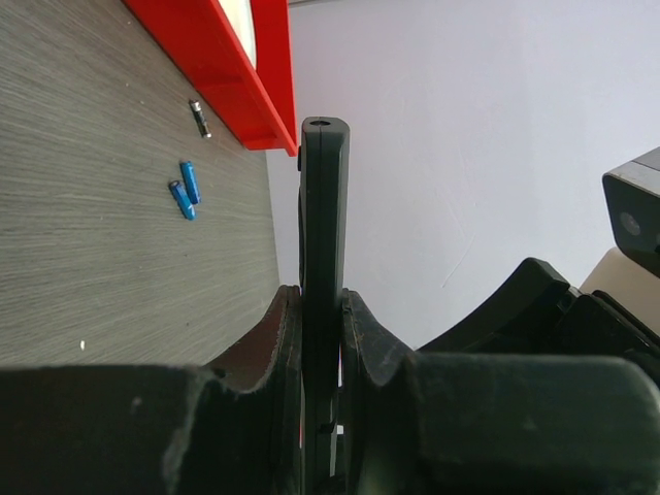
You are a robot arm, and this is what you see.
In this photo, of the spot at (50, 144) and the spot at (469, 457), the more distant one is the spot at (50, 144).
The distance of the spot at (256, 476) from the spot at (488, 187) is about 77.7 centimetres.
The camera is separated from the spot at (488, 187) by 75.7 centimetres.
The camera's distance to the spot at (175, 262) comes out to 36.5 centimetres.
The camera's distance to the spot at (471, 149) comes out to 75.8 centimetres.
